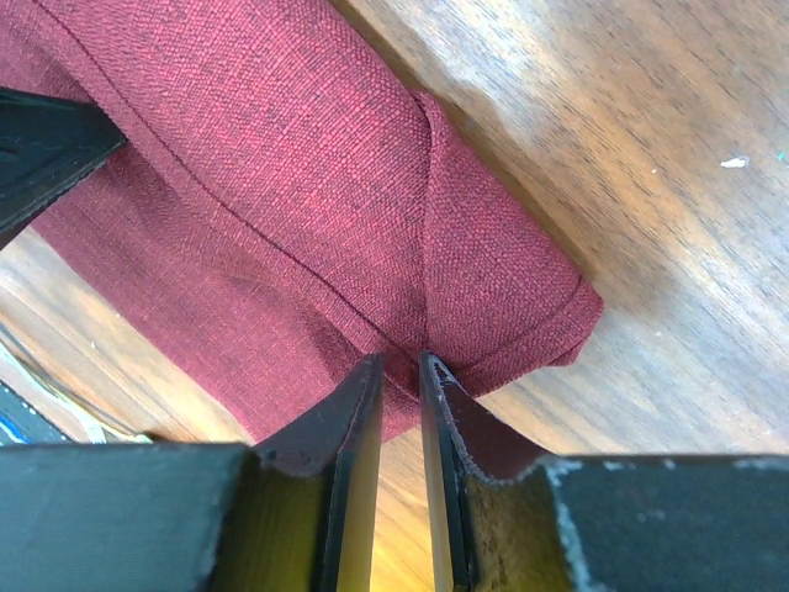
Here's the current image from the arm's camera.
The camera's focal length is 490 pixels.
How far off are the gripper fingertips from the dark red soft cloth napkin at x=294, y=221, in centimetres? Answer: From the end effector fingertips to the dark red soft cloth napkin at x=294, y=221 it is 5.4 centimetres.
